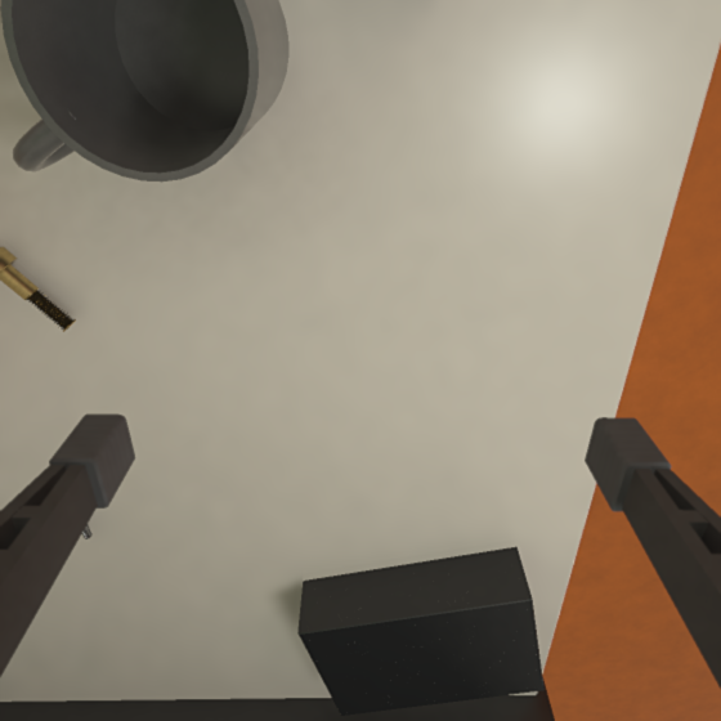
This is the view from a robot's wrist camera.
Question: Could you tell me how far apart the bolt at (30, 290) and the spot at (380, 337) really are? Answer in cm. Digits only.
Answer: 19.1

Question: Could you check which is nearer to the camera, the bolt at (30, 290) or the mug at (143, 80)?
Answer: mug

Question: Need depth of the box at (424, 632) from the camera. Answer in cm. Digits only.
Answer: 40.0

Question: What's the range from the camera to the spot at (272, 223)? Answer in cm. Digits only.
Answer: 28.5

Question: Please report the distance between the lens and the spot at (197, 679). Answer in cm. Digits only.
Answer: 51.8

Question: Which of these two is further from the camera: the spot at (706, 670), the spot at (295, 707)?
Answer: spot at (706, 670)

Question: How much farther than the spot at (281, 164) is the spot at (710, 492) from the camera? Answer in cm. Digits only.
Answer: 97.2

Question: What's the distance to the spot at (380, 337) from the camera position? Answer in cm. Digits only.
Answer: 32.2

